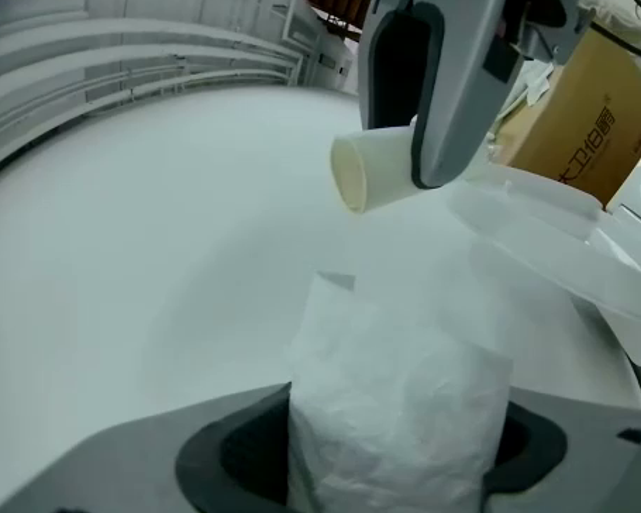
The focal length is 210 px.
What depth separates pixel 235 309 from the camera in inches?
9.07

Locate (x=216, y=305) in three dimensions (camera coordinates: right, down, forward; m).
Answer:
(-0.117, 0.051, 0.230)

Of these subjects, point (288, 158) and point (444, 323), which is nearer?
point (444, 323)

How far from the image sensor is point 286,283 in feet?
0.868

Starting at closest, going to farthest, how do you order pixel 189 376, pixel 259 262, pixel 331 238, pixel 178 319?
1. pixel 189 376
2. pixel 178 319
3. pixel 259 262
4. pixel 331 238

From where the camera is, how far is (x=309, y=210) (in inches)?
15.37

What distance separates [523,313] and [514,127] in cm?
65.6

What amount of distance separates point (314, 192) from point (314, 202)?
0.044m

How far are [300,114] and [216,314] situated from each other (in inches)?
48.91

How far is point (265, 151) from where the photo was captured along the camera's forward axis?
0.597 metres

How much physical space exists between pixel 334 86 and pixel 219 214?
499.5 cm

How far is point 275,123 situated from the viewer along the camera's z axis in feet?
2.927

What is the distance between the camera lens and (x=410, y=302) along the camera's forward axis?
0.873 ft

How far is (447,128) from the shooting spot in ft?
0.220

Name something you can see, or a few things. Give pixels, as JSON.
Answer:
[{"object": "new roll", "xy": [399, 400]}]

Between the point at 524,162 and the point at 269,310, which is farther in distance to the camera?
the point at 524,162

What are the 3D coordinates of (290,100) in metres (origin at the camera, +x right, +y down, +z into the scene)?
(-0.280, -1.218, 1.526)

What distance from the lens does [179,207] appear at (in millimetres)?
351
